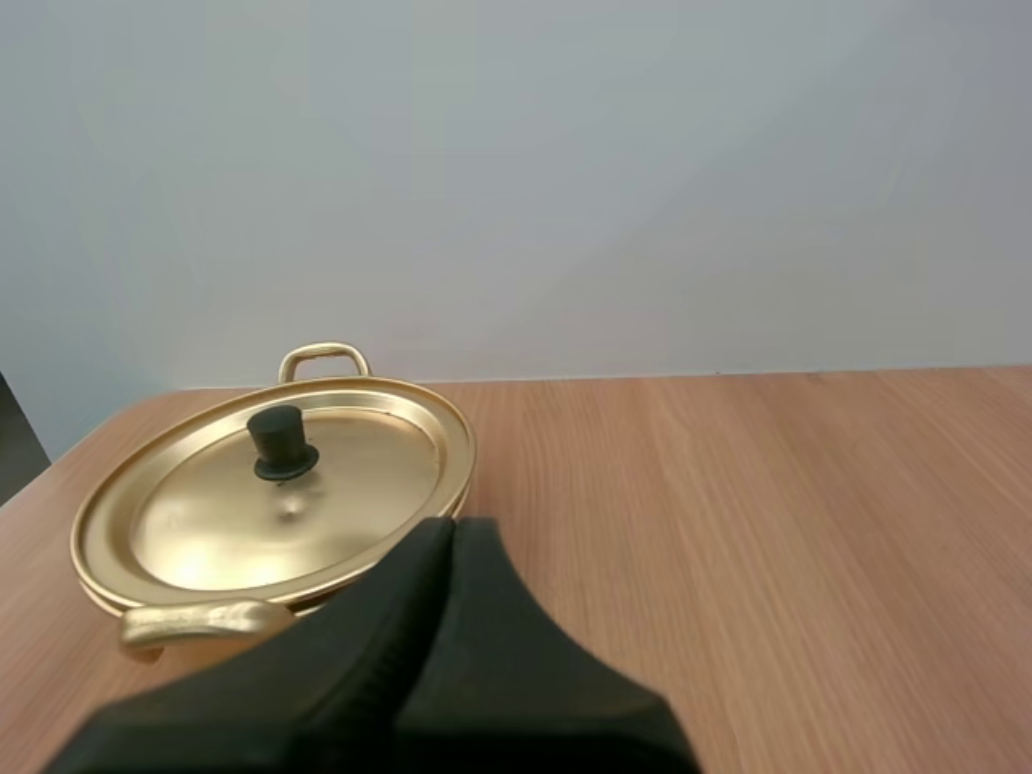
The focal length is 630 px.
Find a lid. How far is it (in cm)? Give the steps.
Location: (281, 491)
Endpoints: (102, 604), (436, 393)
Apparent size = sqrt((436 - 102)^2 + (604 - 393)^2) = 395 px
Actual size: about 16.8 cm
Distance = focal length * actual size / apparent size = 630 * 16.8 / 395 = 26.8 cm
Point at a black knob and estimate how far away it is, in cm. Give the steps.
Location: (278, 428)
Endpoints: (276, 406), (289, 477)
Apparent size = sqrt((289 - 276)^2 + (477 - 406)^2) = 72 px
Actual size: about 3.3 cm
Distance = focal length * actual size / apparent size = 630 * 3.3 / 72 = 28.9 cm
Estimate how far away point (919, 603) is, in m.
0.284
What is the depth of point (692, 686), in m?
0.254
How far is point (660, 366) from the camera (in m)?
0.500
